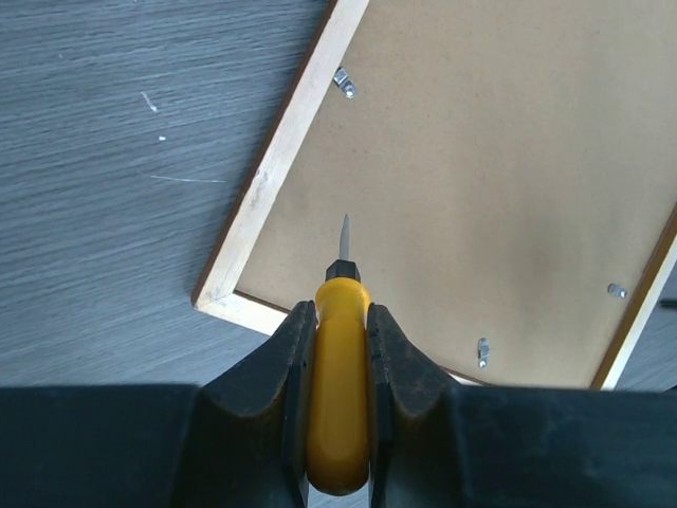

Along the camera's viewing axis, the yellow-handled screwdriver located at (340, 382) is 10.6 cm out.
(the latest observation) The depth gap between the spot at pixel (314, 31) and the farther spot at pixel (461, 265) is 6.4 cm.
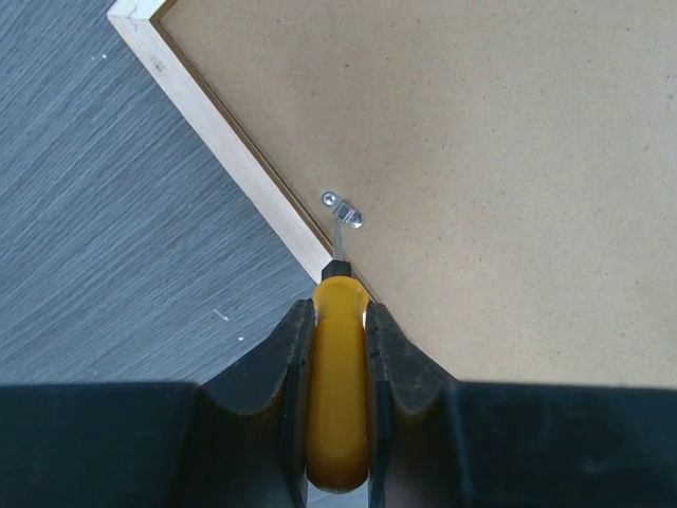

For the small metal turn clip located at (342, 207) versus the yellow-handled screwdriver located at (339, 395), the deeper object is the small metal turn clip.
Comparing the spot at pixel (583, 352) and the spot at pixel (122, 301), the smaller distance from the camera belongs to the spot at pixel (583, 352).
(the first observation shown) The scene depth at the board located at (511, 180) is 30.9 cm.
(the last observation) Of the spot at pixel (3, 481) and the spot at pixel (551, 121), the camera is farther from the spot at pixel (551, 121).
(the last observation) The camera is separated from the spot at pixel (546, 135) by 19.6 cm.
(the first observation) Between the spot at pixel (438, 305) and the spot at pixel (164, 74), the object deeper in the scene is the spot at pixel (438, 305).
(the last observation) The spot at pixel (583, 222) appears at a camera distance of 20.6 cm.
